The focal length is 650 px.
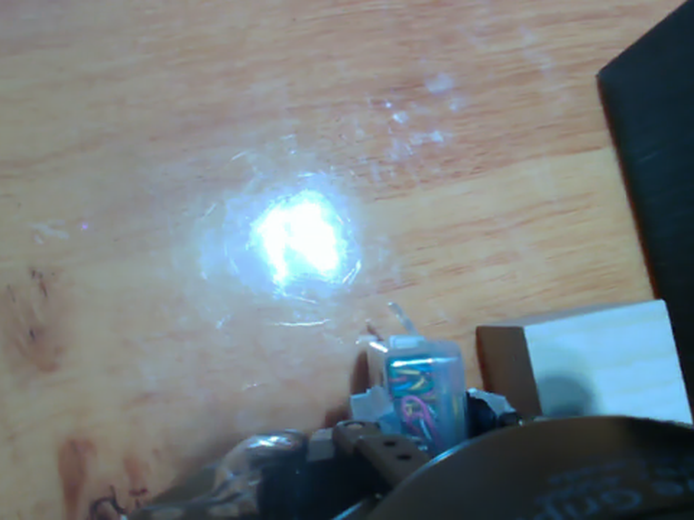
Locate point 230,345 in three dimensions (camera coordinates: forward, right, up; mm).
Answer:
(256, -46, -34)

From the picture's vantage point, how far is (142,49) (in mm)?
266

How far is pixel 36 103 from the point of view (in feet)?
0.847

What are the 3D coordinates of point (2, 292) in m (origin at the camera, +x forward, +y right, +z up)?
(0.247, -0.133, -0.013)

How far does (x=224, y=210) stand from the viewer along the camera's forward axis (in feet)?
0.861

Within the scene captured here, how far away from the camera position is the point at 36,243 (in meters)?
0.251

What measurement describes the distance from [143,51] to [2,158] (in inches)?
2.79

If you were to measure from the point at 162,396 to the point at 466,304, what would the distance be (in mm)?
127

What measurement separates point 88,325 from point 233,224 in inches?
2.70

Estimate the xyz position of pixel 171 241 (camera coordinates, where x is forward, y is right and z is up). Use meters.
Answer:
(0.258, -0.070, 0.007)

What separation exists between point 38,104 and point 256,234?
0.102 m

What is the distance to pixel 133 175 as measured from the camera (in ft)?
0.851

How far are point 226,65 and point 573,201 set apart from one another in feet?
0.511

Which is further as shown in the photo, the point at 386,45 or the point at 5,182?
the point at 386,45

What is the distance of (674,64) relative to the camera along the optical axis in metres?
0.241

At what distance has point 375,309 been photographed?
26.5 centimetres

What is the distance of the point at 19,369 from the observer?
9.64 inches

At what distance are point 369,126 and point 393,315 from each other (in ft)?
0.261

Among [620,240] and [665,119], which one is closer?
[665,119]

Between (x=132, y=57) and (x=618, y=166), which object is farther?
(x=618, y=166)

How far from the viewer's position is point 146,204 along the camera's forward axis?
0.259m
